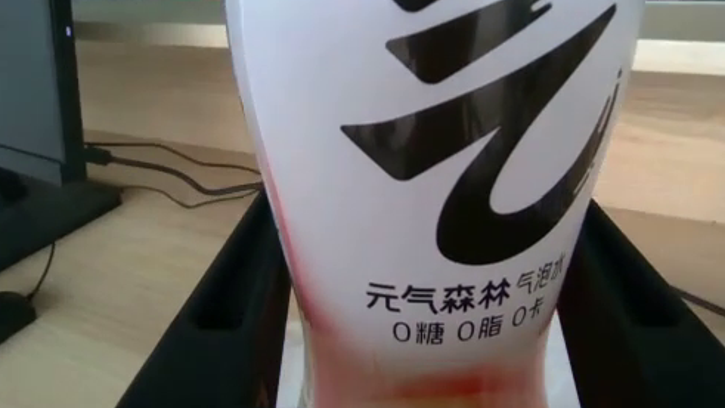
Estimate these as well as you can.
> I'd like the distance from the camera to the spot at <247, 309>.
8.6 centimetres
> distance from camera to the spot at <216, 138>?
54.1 centimetres
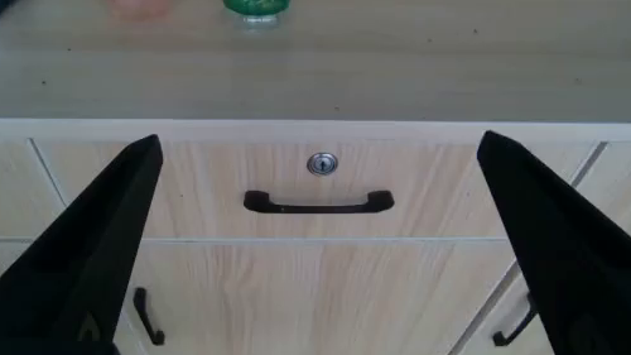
> I'd like the distance from the camera to the spot at <120, 214>.
9.2 centimetres
> distance from camera to the spot at <478, 126>?
26.5 centimetres
